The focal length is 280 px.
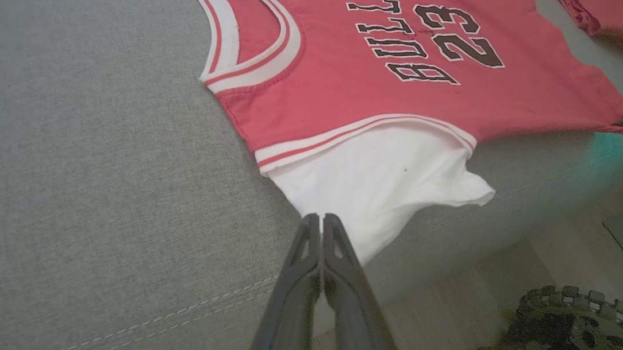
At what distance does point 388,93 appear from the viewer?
235 millimetres

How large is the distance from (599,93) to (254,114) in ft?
1.34

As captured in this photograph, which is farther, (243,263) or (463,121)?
(463,121)

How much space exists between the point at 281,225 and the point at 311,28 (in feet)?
0.61

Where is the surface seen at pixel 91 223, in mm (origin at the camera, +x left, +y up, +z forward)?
(128, -28, 163)

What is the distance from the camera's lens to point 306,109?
0.21 meters

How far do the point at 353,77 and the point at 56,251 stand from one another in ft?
0.77

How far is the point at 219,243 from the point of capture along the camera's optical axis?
0.18m

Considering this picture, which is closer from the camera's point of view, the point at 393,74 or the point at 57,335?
the point at 57,335

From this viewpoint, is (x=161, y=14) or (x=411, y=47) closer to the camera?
(x=161, y=14)

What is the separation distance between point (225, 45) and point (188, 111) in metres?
0.07

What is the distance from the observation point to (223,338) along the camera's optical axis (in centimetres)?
16.7

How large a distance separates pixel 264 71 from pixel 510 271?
0.70 metres

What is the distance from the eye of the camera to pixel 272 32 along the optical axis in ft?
0.81

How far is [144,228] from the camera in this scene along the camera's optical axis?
169mm

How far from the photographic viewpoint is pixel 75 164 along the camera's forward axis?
6.84 inches

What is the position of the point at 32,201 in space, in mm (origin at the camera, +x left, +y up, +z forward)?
(163, -16, 161)

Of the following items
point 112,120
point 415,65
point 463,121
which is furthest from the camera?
point 415,65

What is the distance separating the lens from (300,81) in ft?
0.75

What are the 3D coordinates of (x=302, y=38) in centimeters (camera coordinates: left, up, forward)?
(0.8, 12.1, 25.0)

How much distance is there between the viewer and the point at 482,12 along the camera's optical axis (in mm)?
335

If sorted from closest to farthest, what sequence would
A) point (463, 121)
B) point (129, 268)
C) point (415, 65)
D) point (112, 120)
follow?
point (129, 268), point (112, 120), point (463, 121), point (415, 65)

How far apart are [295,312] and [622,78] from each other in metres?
0.56
